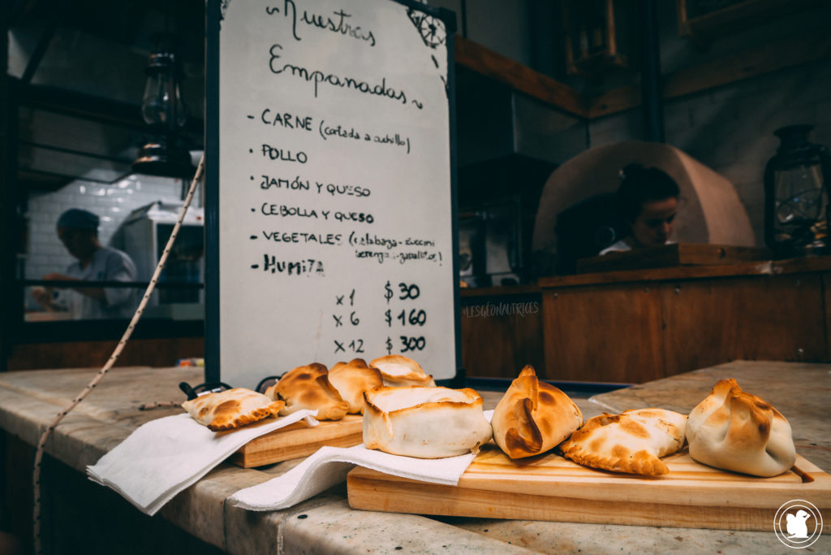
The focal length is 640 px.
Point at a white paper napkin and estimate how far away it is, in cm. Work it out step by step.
Pixel: (338, 470)
Edge pixels: (229, 497), (473, 455)
Span in pixels = √((473 - 229)² + (497 - 455)²) = 248 px
Physical span ≈ 21.3 cm
Distance from the camera = focal length × physical span / span in pixels = 640 × 21.3 / 248 = 55.0 cm
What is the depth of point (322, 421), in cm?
68.0
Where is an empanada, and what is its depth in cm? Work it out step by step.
Pixel: (628, 442)
Edge pixels: (560, 448), (683, 434)
Span in pixels = √((683 - 560)² + (448 - 434)²) = 124 px
Physical span ≈ 10.4 cm
Distance from the camera = focal length × physical span / span in pixels = 640 × 10.4 / 124 = 53.7 cm
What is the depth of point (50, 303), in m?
2.940
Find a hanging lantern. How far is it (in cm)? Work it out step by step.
Pixel: (164, 114)
Edge pixels: (162, 33), (165, 175)
Span in pixels = √((165 - 162)² + (175 - 33)²) = 142 px
Physical span ≈ 34.7 cm
Distance from the camera = focal length × physical span / span in pixels = 640 × 34.7 / 142 = 156.4 cm
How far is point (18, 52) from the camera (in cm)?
225.9
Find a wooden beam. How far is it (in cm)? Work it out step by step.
Pixel: (519, 76)
Edge pixels: (456, 46), (587, 110)
Span in pixels = √((587 - 456)² + (110 - 46)²) = 146 px
Physical span ≈ 56.9 cm
Distance from the camera = focal length × physical span / span in pixels = 640 × 56.9 / 146 = 249.4 cm
